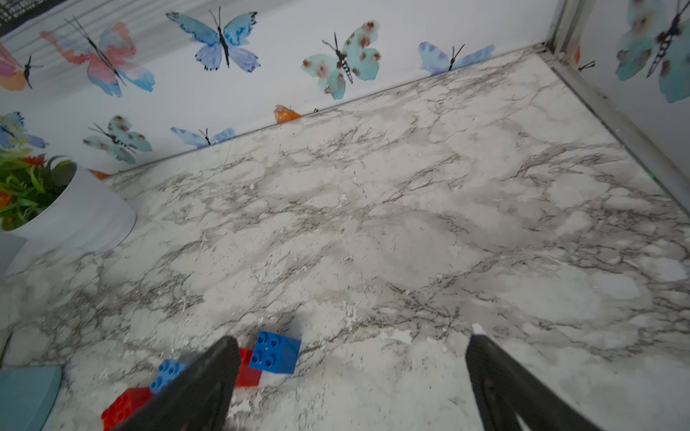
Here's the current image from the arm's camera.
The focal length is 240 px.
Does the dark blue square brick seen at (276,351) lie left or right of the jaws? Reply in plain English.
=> The dark blue square brick seen at (276,351) is positioned to the gripper's left.
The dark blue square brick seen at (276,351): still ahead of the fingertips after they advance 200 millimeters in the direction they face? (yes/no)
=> no
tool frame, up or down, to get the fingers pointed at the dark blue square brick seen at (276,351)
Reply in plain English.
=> To aim directly at the dark blue square brick seen at (276,351), the end effector must shift, in its own frame, down.
